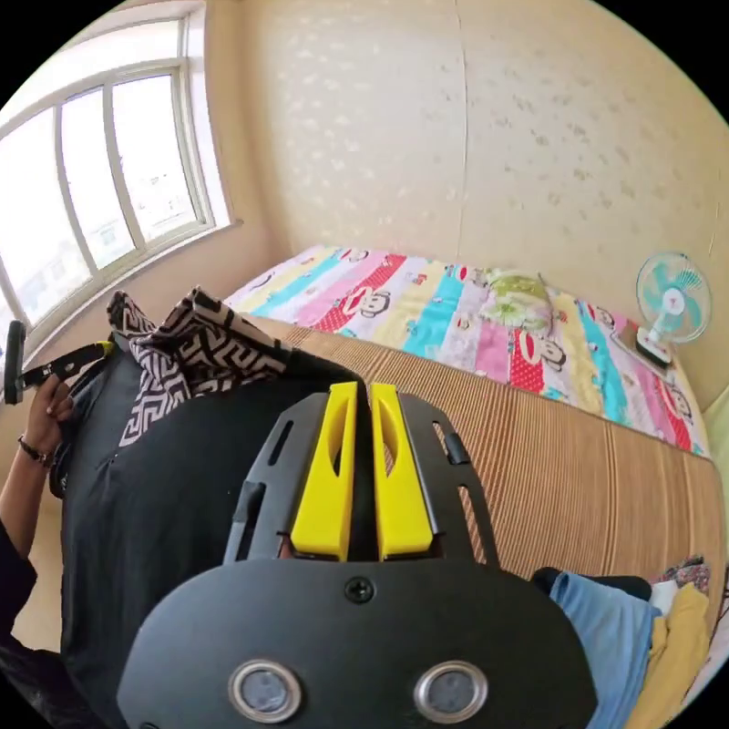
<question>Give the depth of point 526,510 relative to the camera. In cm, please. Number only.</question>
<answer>33.7</answer>
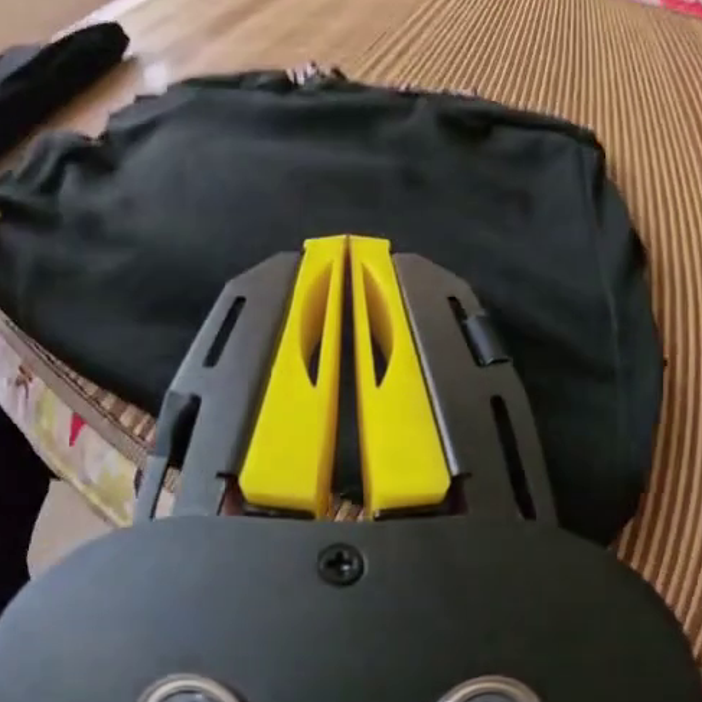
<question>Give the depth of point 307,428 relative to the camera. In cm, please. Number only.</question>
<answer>7.3</answer>
